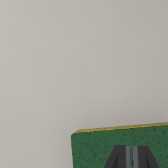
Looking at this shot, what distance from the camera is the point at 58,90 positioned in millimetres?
238

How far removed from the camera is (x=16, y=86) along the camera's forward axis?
24.5 centimetres

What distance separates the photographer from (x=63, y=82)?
238 millimetres

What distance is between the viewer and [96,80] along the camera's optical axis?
233mm

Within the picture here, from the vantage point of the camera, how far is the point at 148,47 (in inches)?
8.94

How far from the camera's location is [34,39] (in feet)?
0.80

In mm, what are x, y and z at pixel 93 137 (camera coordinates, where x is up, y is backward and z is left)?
(-51, -202, -9)

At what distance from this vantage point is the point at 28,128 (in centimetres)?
24.0

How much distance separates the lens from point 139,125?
216 mm

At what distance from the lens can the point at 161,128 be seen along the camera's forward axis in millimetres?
193

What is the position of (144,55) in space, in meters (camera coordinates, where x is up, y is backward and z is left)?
(0.031, -0.227, -0.066)

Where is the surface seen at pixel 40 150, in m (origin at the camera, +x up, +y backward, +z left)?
(-0.072, -0.237, 0.046)
